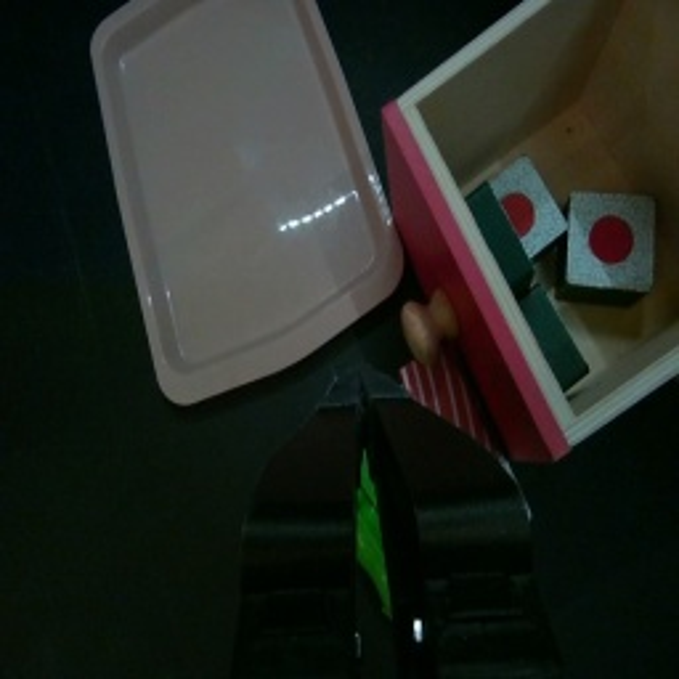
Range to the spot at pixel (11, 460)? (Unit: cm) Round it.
About 24 cm from the camera.

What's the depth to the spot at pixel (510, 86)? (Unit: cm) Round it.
18 cm.

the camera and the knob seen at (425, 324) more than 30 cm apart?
no

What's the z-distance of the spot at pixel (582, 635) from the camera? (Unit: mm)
186 mm or so.

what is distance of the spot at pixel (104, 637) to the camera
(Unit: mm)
About 212 mm from the camera.

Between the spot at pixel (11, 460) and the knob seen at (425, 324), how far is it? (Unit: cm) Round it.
It comes to 24 cm.

